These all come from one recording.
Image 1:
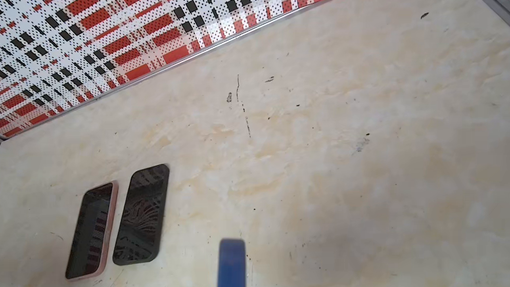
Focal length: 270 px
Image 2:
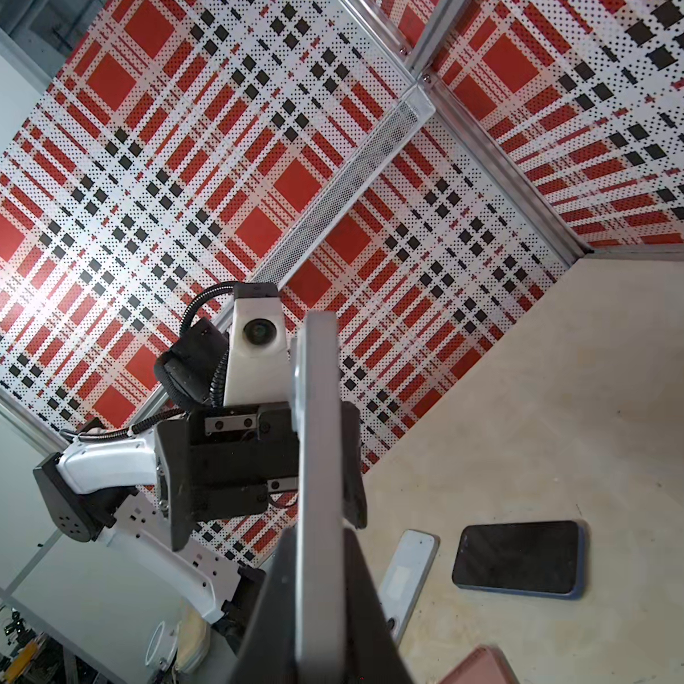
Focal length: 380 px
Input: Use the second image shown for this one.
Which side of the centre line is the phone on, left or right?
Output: right
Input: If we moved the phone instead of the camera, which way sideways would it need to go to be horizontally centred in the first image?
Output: right
